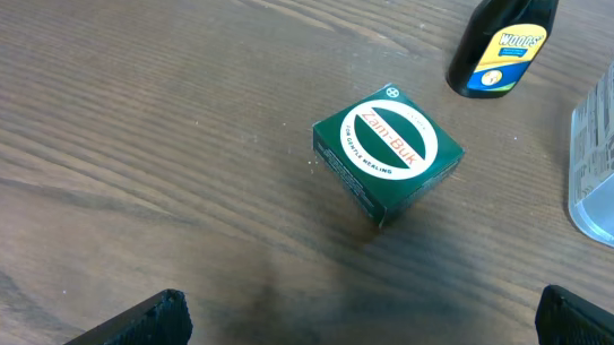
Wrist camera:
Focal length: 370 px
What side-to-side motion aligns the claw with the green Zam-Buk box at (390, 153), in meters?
right 0.021 meters

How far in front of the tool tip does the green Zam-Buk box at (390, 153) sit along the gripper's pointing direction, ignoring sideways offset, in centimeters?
approximately 11.9 centimeters

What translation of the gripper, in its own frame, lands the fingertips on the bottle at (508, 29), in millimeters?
right 94 millimeters, then up 55 millimeters, then forward 168 millimeters

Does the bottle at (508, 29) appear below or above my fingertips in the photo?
above

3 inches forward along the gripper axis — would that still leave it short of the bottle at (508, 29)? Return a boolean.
true

